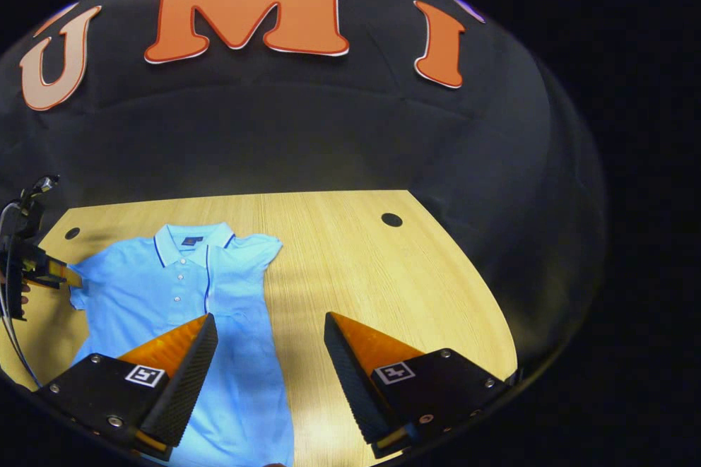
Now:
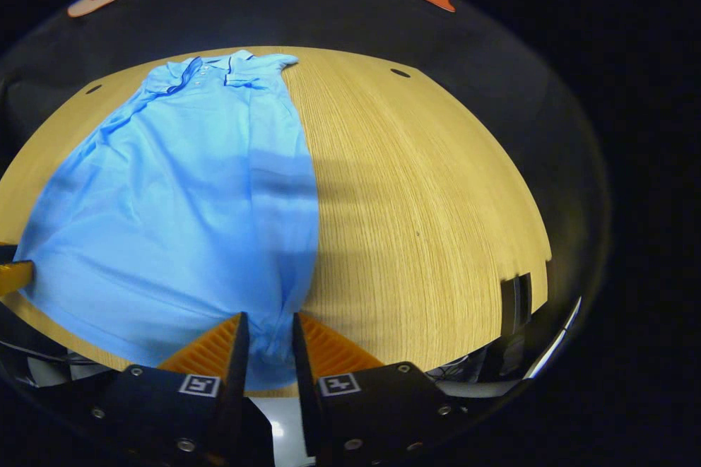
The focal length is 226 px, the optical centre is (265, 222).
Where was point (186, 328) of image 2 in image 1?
out of view
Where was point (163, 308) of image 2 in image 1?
out of view
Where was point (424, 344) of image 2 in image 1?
out of view
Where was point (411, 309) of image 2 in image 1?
out of view
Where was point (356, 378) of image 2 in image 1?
on the gripper
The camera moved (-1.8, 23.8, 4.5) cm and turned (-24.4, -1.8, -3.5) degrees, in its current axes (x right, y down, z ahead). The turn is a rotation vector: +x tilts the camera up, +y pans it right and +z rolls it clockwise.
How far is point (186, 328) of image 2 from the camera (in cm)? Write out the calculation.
Same point in image 1: out of view, so can't triangulate
Depth: about 12.8 cm
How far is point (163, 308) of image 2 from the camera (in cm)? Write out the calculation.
Same point in image 1: out of view, so can't triangulate
Depth: about 13.3 cm
